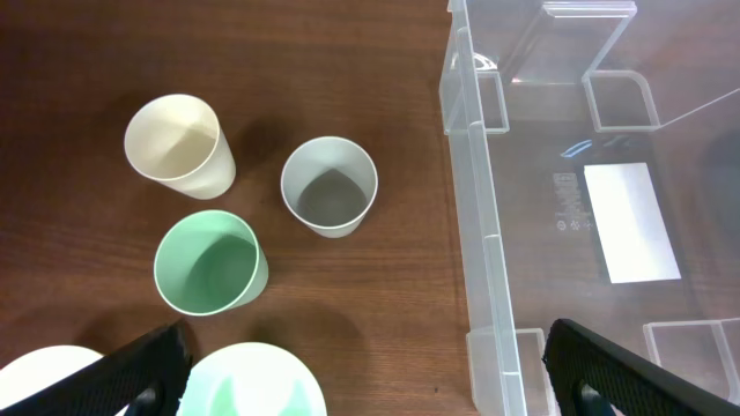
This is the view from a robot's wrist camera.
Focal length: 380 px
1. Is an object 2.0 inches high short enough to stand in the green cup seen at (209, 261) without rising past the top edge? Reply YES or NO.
YES
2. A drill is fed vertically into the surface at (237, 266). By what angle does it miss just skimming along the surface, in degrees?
81 degrees
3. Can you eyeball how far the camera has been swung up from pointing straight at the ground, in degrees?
18 degrees
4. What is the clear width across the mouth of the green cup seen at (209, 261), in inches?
2.8 inches
